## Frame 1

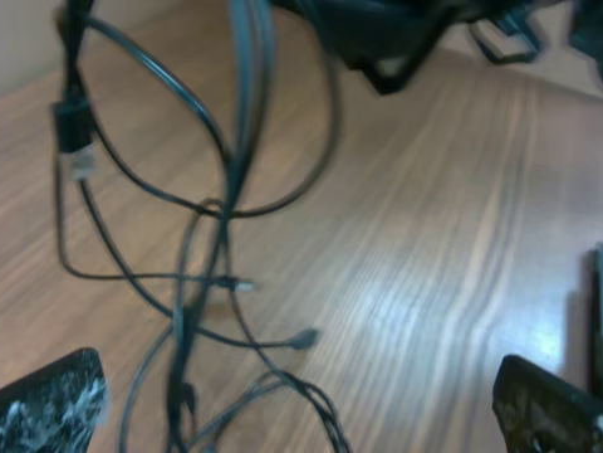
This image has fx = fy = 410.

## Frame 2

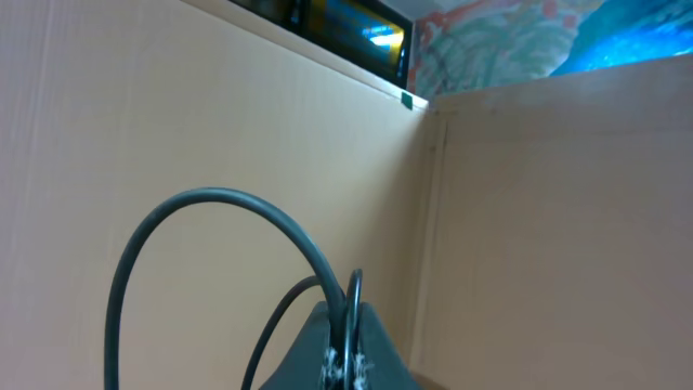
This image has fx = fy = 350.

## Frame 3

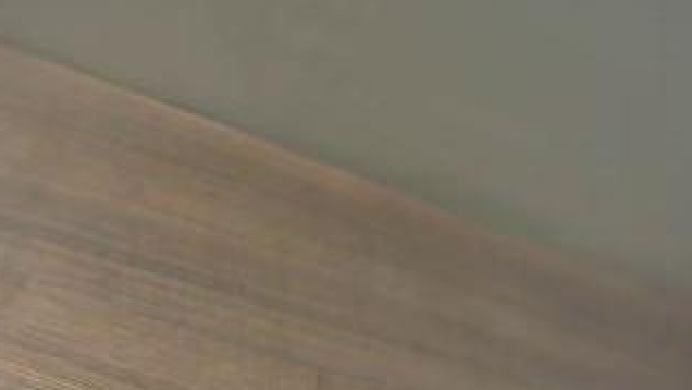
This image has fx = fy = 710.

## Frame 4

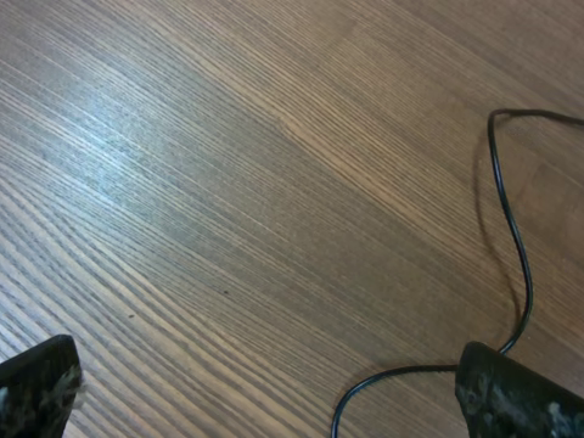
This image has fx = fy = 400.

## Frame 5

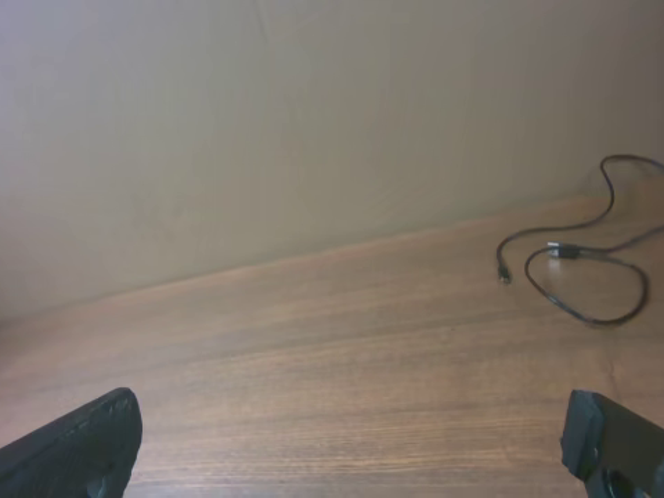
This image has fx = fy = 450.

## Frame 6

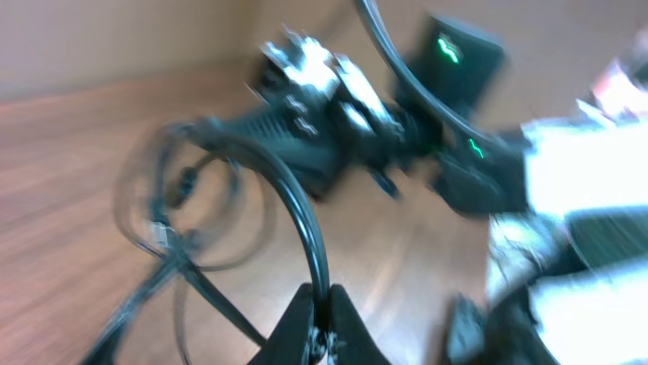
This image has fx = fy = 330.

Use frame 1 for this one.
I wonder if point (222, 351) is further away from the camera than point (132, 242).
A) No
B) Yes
A
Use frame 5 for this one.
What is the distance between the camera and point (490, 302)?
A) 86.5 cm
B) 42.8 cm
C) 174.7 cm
B
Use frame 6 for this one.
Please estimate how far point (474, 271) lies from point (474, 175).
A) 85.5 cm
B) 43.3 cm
B
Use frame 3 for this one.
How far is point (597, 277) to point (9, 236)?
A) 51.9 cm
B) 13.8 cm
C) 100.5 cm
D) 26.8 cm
A
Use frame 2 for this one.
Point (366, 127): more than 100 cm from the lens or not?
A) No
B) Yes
A
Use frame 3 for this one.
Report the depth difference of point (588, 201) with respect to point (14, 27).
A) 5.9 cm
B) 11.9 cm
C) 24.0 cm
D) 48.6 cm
B
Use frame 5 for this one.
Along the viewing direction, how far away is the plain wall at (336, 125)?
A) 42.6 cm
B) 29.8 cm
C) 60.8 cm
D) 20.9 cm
C
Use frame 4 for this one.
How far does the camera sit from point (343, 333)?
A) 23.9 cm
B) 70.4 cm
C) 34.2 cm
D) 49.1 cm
A
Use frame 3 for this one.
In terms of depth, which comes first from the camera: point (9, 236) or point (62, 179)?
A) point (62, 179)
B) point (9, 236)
B
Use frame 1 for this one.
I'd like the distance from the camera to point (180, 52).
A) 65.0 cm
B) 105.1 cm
A
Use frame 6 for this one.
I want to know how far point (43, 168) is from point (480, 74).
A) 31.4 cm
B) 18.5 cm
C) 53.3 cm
C
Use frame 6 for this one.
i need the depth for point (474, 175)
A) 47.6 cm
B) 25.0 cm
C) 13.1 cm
B
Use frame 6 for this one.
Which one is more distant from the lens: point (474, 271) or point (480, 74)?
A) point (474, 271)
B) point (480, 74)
A
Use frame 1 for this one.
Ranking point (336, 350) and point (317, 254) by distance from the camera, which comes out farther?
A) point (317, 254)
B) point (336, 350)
A
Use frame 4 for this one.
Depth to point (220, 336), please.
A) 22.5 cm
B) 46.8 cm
A
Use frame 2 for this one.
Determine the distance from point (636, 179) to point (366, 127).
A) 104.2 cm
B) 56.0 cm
B
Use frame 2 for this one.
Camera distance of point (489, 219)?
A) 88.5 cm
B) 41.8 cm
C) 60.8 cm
A
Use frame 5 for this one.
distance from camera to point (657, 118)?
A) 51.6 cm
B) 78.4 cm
A
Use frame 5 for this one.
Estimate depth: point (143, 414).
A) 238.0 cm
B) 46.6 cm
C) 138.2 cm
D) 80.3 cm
B
